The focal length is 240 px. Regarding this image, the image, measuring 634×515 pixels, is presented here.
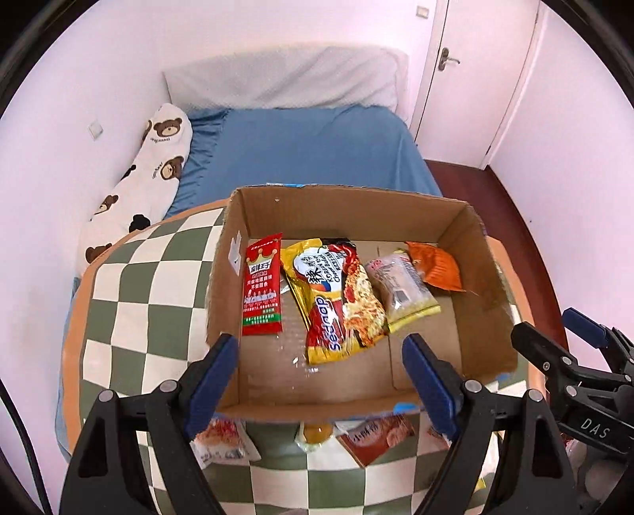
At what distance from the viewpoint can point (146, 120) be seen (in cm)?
99.0

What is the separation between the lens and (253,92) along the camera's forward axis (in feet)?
4.005

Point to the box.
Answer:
(349, 408)

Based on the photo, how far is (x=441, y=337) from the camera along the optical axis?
0.316 metres

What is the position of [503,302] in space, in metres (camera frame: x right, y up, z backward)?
(0.233, -0.040, -0.242)

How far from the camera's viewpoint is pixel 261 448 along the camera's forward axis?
0.810ft

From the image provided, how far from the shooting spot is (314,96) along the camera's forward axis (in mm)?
1282

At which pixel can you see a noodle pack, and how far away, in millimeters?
(337,300), 292 millimeters

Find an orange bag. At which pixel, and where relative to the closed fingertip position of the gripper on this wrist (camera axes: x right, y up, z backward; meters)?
[436, 267], offset (0.162, 0.038, -0.179)

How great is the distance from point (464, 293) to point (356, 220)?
0.642 feet

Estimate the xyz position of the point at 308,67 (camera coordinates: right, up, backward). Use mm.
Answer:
(-55, 1227, -1111)

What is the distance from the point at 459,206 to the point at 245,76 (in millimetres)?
1515

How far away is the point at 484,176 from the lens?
1.923 m

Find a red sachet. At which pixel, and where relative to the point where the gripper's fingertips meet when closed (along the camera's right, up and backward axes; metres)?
(262, 285), offset (-0.071, 0.015, -0.175)

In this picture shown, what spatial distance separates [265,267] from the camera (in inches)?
12.30

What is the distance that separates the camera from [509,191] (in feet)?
5.352

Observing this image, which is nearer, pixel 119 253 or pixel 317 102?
pixel 119 253

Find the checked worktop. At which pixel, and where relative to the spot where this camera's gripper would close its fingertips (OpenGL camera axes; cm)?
(150, 300), offset (-25.0, -1.2, -17.3)

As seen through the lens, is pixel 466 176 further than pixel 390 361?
Yes

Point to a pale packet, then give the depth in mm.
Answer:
(400,291), 303 mm

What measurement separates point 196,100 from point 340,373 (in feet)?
5.820

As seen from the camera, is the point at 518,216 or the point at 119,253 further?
the point at 518,216

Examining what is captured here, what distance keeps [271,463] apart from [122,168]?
53.40 inches
